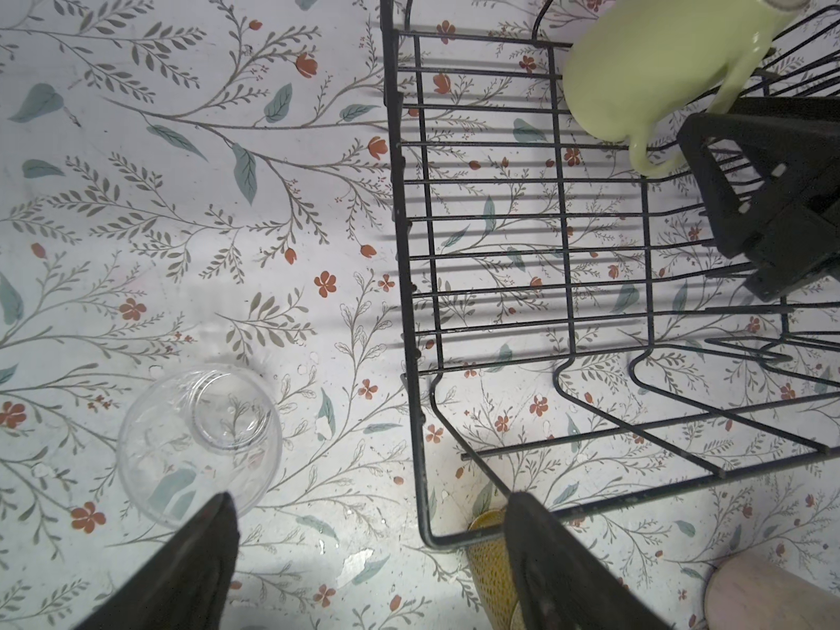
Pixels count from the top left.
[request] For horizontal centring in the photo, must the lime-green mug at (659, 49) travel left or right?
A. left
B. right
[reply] A. left
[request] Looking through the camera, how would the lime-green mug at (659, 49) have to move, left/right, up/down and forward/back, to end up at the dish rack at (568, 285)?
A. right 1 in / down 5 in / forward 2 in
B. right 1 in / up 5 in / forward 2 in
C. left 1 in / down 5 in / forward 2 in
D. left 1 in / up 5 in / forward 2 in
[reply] C. left 1 in / down 5 in / forward 2 in
